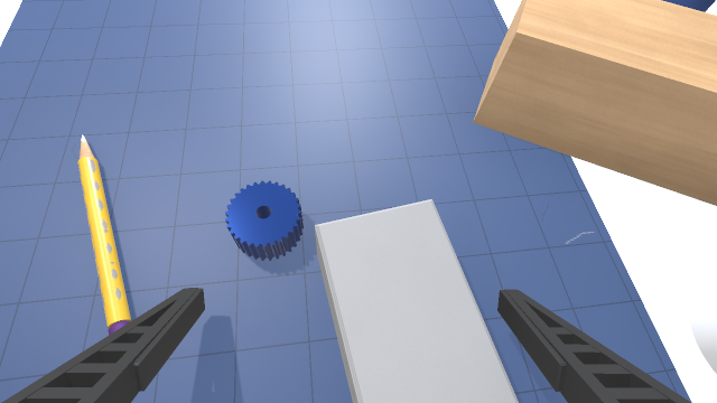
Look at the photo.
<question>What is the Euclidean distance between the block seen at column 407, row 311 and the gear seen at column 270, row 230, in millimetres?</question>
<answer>62 millimeters</answer>
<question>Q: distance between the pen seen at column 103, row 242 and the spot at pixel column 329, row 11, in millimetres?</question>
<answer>184 millimeters</answer>
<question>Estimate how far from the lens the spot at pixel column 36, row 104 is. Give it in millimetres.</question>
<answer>190 millimeters</answer>
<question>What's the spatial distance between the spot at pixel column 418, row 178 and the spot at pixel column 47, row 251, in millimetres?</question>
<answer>161 millimeters</answer>
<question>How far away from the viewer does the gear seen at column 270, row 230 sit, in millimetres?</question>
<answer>148 millimeters</answer>
